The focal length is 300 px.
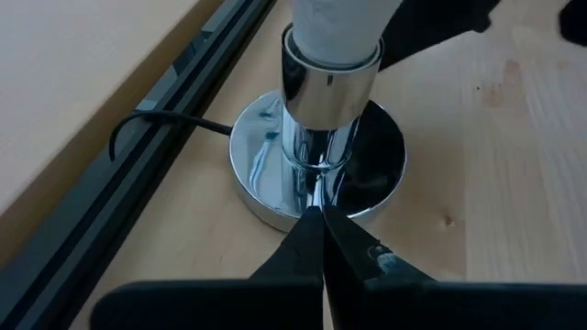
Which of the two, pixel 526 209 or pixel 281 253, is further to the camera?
pixel 526 209

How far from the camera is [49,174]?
176 millimetres

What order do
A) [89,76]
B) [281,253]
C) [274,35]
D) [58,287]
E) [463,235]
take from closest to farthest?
[281,253]
[58,287]
[463,235]
[89,76]
[274,35]

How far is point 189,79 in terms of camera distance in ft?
0.690

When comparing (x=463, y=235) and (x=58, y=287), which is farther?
(x=463, y=235)

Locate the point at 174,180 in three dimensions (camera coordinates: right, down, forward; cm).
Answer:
(-7.2, 0.7, 17.6)

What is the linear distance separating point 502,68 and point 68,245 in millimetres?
305

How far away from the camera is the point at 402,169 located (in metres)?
0.163

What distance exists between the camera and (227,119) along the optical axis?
20.2 cm

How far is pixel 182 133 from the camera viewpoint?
189mm

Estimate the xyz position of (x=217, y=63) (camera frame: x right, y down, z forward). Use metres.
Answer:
(-0.057, -0.077, 0.219)

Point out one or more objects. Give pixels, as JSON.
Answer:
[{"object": "black cord", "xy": [165, 115]}]

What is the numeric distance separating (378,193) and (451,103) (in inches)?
4.14

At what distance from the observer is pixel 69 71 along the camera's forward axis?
0.225 m

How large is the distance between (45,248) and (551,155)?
28.9 cm

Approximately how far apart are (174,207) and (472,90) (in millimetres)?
217

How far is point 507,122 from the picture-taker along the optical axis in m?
0.197

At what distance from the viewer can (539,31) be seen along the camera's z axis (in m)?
0.252
